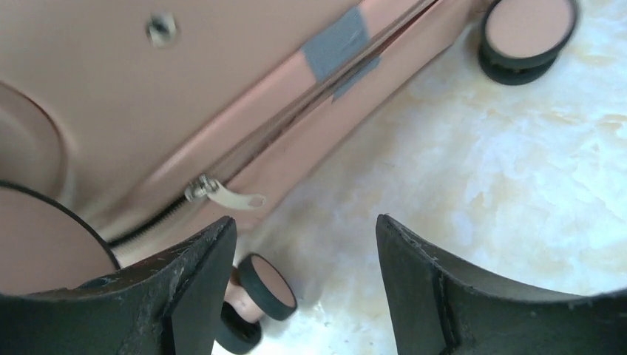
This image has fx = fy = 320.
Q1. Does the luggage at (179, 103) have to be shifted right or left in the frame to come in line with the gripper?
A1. right

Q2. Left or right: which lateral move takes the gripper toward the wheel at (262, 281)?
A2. left

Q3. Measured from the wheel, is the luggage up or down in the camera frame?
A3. up

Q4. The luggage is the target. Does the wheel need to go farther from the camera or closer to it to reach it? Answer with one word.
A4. closer

